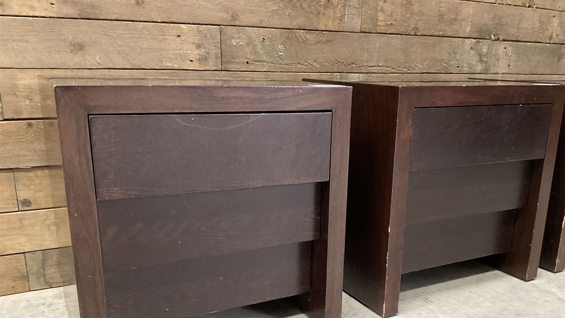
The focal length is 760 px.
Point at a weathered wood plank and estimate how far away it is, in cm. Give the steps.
Location: (347, 51)
Endpoints: (222, 47), (484, 55)
Span in the image = sqrt((484 - 222)**2 + (55 - 47)**2) = 262 px
Actual span ~ 80.4 cm
Depth = focal length * actual span / span in the image = 760 * 80.4 / 262 = 233.2 cm
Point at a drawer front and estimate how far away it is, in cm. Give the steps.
Location: (206, 152)
Endpoints: (93, 158), (330, 146)
Span in the image = sqrt((330 - 93)**2 + (158 - 146)**2) = 237 px
Actual span ~ 50.1 cm
Depth = focal length * actual span / span in the image = 760 * 50.1 / 237 = 160.7 cm
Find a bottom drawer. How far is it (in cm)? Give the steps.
Location: (205, 286)
Endpoints: (106, 303), (310, 262)
Span in the image = sqrt((310 - 106)**2 + (303 - 262)**2) = 208 px
Actual span ~ 48.1 cm
Depth = focal length * actual span / span in the image = 760 * 48.1 / 208 = 175.8 cm
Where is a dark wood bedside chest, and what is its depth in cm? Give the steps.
Location: (201, 202)
Endpoints: (73, 243), (347, 153)
Span in the image = sqrt((347 - 73)**2 + (243 - 153)**2) = 288 px
Actual span ~ 62.9 cm
Depth = focal length * actual span / span in the image = 760 * 62.9 / 288 = 166.0 cm
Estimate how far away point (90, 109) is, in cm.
147.2
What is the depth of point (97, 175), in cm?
151.4
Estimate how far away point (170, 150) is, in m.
1.566
